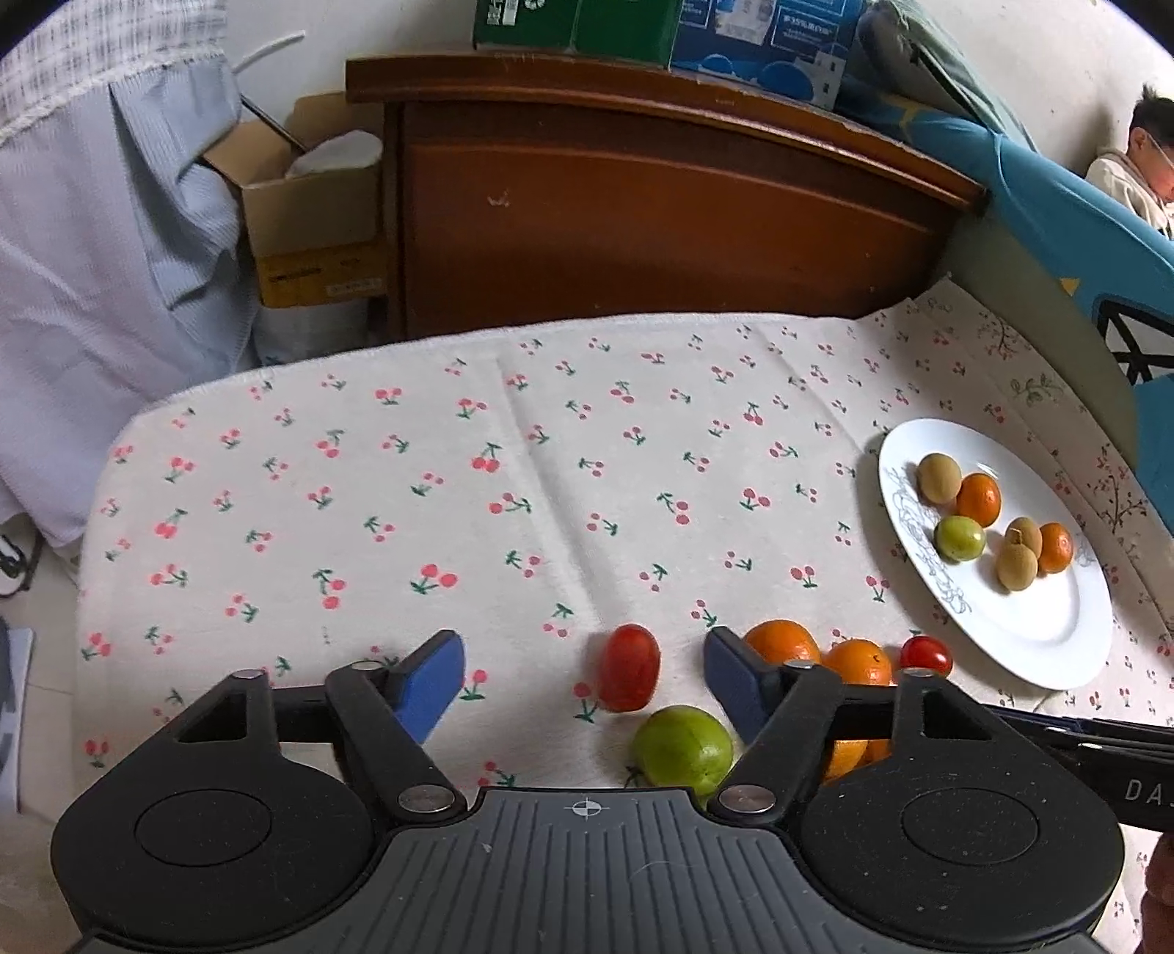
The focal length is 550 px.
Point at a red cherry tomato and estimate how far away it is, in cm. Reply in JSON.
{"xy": [628, 666], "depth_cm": 17.7}
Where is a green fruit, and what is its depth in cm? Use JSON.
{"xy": [683, 745], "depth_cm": 15.1}
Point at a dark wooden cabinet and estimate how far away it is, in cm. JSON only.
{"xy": [661, 213], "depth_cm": 32.8}
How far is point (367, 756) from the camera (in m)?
0.07
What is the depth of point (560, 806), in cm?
6.0
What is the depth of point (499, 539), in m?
0.22
